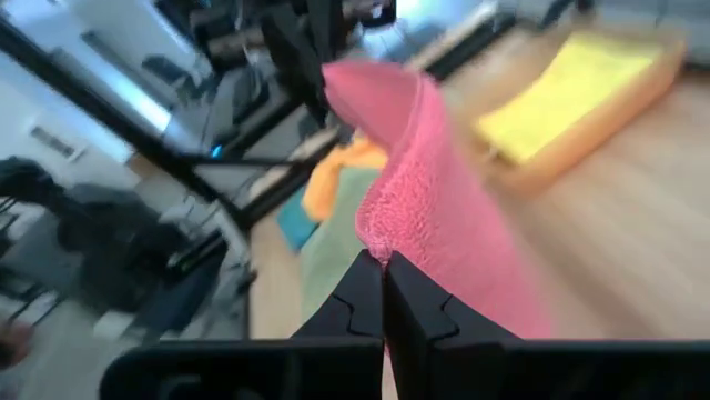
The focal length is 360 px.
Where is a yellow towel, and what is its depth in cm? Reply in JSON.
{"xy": [597, 62], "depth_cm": 48.9}
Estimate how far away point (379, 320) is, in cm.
6.6
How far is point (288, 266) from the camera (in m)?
0.674
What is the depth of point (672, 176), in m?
0.382
